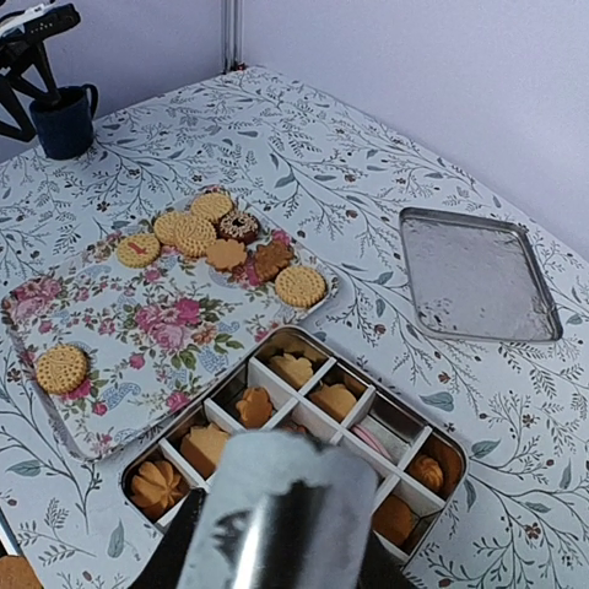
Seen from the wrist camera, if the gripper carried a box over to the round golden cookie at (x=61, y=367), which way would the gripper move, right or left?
left
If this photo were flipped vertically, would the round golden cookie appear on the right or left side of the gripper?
left
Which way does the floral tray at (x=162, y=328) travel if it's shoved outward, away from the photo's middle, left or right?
left
